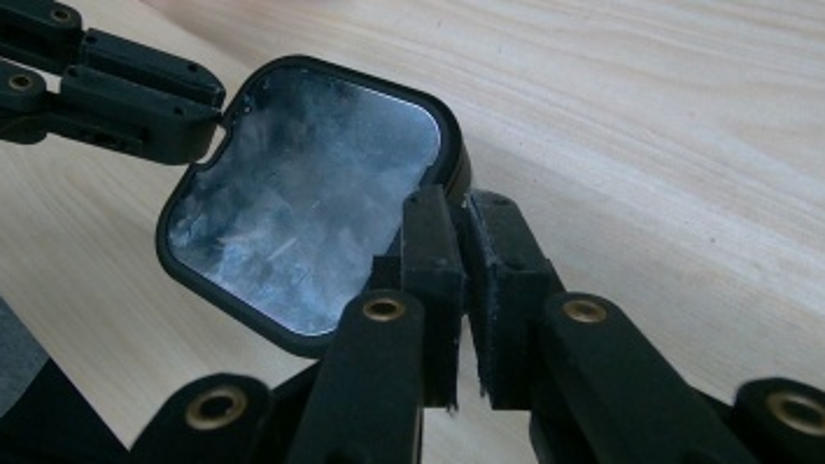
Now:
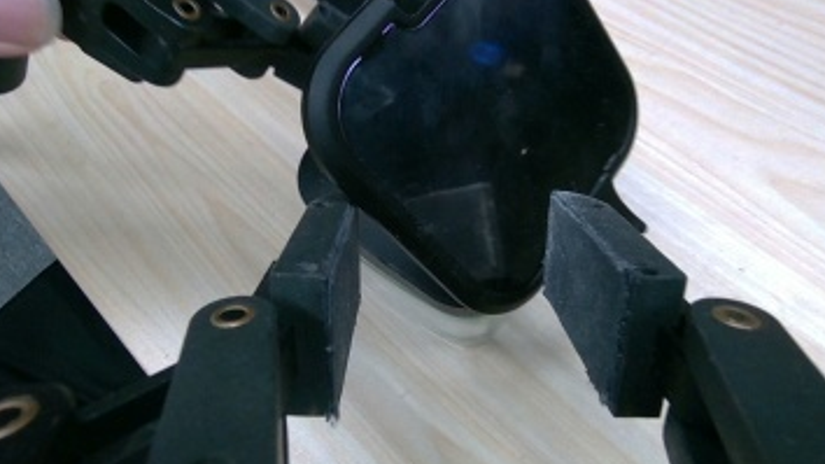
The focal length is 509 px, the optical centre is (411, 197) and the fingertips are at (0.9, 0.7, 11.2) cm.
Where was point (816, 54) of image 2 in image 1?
out of view
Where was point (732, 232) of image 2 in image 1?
[698, 199]
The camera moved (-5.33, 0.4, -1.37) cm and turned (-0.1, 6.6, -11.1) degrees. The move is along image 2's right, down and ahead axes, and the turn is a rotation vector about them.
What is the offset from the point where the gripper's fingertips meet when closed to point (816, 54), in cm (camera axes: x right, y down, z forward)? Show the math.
In image 1: out of view, so can't triangulate
Estimated depth ≈ 24.5 cm
Right of the camera ≈ 19.8 cm
Down from the camera ≈ -7.0 cm
Offset = (right, down, depth) − fingertips = (19.8, -7.0, 24.5) − (0.9, 0.7, 11.2) = (18.9, -7.7, 13.3) cm
Would the fingertips close on that exact spot? no
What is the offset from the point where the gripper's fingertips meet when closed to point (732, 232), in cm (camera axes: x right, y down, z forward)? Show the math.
In image 1: (698, 199)
Lens distortion: small
With the camera's turn undone = (698, 199) rotated by (0.1, -6.6, 11.1) degrees = (620, 245)
Disparity in x = 620 − 732 = -112 px
Pixels from centre = 620 − 411 = 209 px
Depth = (focal length × move right − pixels from centre × move ahead) / disparity = (509 × (-5.33) − 209 × (-1.37)) / (-112) = (-2712.97 − (-286.33)) / (-112) = -2426.64 / (-112) = 21.7 cm
Right of the camera ≈ 13.9 cm
Down from the camera ≈ 1.5 cm
Offset = (right, down, depth) − fingertips = (13.9, 1.5, 21.7) − (0.9, 0.7, 11.2) = (13.0, 0.8, 10.5) cm
Would the fingertips close on that exact spot? no
